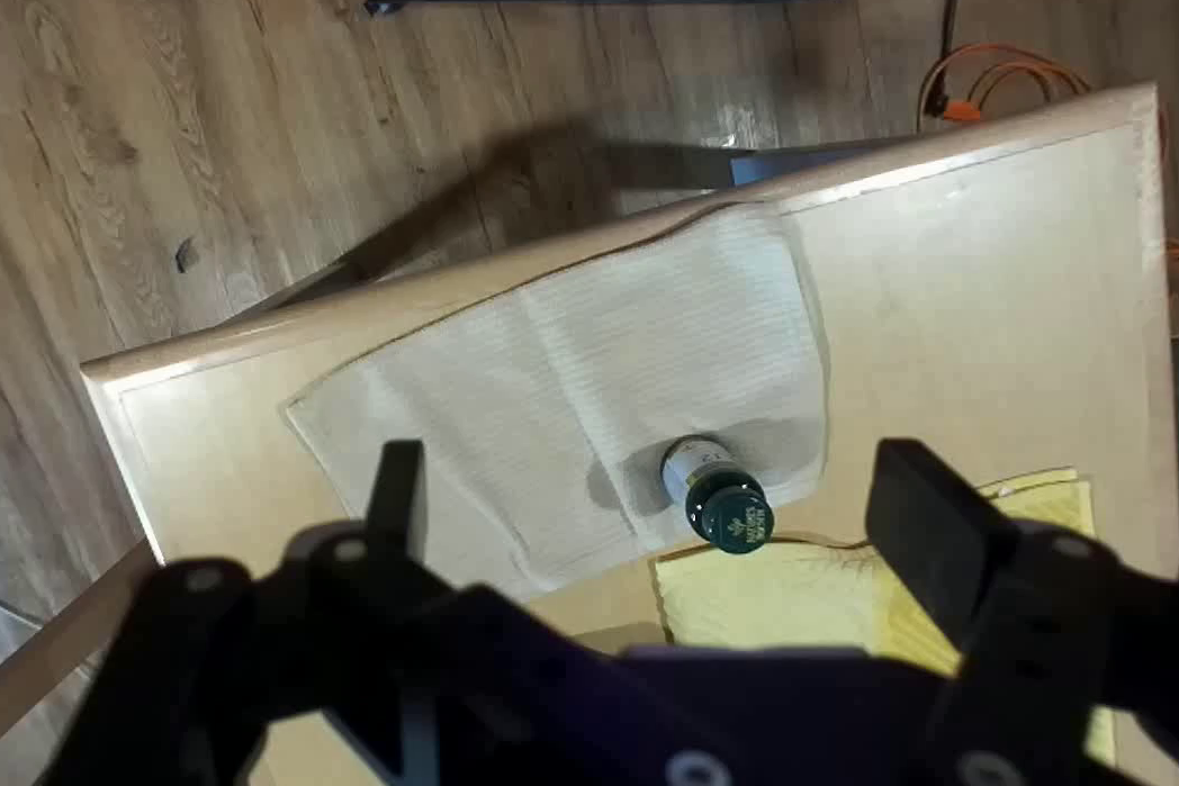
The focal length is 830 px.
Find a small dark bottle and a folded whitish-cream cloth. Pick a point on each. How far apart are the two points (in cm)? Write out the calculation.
Small dark bottle: at (716, 494), depth ≈ 49.8 cm
Folded whitish-cream cloth: at (584, 403), depth ≈ 57.5 cm
Gap across the image ≈ 9.0 cm
Depth gap = 57.5 - 49.8 = 7.7 cm
Straight-line distance = √(gap across the image² + depth gap²) = √(9.0² + 7.7²) = 11.8 cm
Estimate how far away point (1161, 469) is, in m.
0.606
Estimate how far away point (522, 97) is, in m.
1.302
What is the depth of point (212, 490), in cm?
59.4
